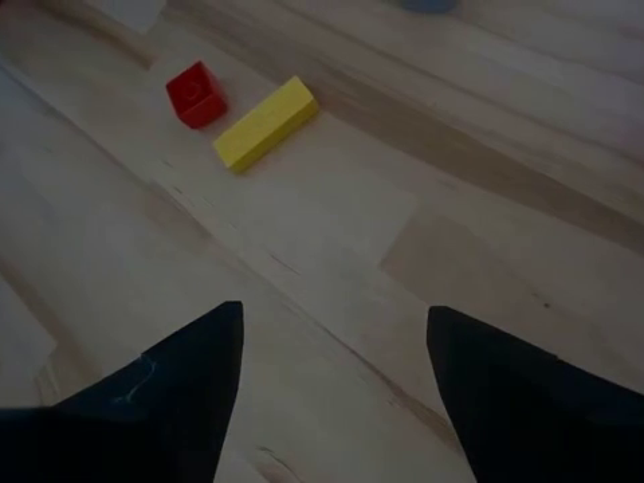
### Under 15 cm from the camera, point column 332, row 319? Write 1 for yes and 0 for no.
0

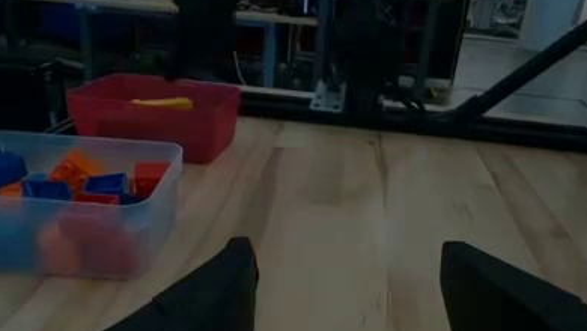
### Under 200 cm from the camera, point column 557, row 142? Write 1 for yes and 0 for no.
1

